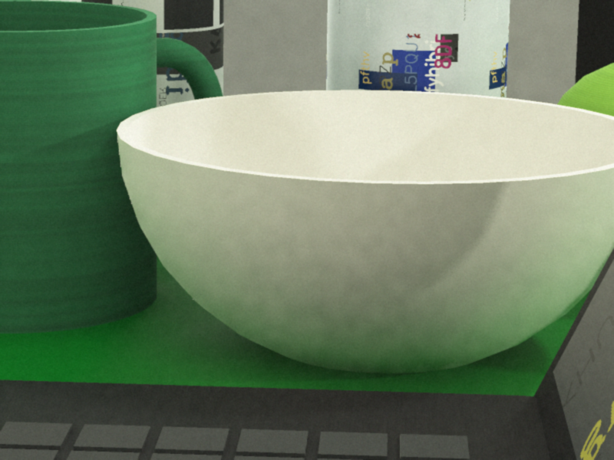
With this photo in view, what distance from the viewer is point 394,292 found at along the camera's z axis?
1.636 ft

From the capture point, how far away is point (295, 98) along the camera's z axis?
631 mm

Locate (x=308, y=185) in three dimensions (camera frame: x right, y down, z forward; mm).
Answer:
(0, -12, 487)

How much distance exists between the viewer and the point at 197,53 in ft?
2.103

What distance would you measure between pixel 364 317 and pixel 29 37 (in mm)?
136

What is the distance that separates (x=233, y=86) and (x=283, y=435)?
3239mm

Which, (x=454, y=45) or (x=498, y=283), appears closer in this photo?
(x=498, y=283)

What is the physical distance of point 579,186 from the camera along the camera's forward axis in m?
0.501

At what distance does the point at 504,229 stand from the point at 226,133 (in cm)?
15.1

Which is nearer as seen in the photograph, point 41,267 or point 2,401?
point 2,401

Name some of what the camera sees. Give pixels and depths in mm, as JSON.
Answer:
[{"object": "mug", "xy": [74, 159], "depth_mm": 570}]

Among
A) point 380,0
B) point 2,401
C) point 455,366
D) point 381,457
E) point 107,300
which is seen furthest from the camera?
point 380,0

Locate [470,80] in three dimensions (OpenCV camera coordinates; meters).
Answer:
(0.056, -0.051, 0.646)

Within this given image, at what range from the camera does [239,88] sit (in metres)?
3.661

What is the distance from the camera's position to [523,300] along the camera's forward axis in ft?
1.683

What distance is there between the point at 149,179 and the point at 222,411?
0.084 m

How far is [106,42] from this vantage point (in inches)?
22.42

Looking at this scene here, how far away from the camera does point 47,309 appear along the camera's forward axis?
576 millimetres
